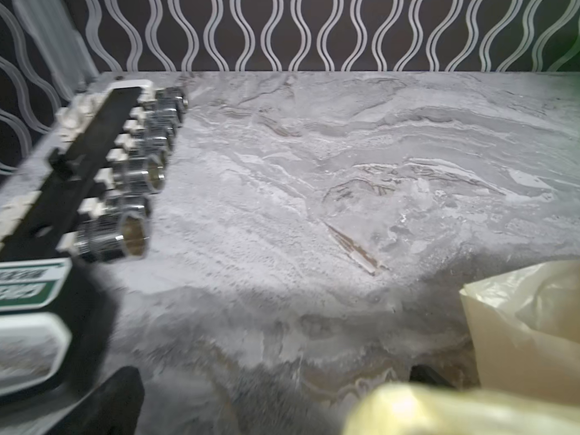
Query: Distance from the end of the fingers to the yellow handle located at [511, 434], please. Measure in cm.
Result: 6
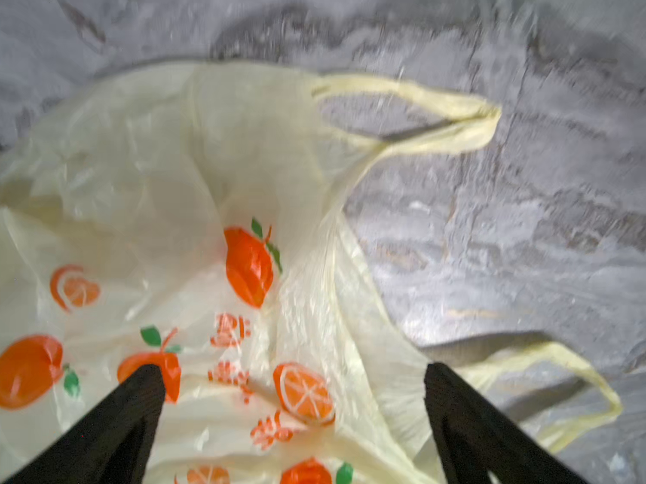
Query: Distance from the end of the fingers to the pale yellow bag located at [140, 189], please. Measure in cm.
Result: 16
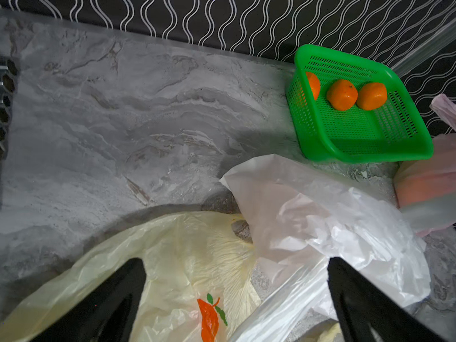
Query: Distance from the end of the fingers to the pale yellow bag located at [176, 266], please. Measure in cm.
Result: 20
